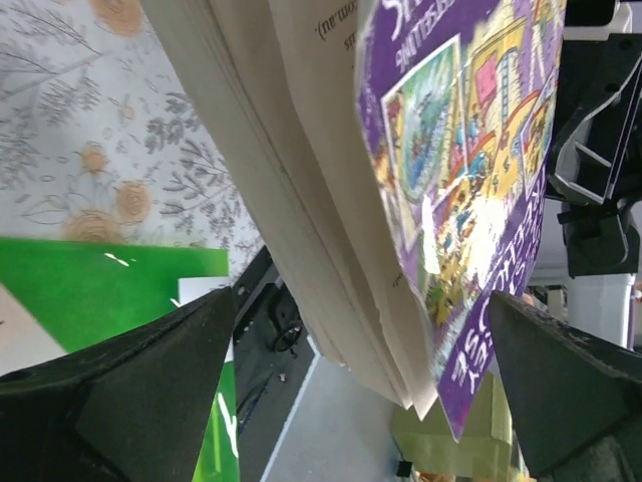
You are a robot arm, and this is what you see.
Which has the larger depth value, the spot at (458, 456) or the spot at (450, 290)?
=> The spot at (458, 456) lies farther out.
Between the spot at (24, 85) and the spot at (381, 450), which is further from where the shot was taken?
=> Probably the spot at (381, 450).
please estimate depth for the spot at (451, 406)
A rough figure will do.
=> Estimated at 155mm.
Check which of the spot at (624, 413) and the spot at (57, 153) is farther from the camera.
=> The spot at (57, 153) sits farther back.
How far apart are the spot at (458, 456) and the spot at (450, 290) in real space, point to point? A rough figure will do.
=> The distance is about 738mm.
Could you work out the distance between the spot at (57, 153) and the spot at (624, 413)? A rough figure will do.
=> Close to 305mm.
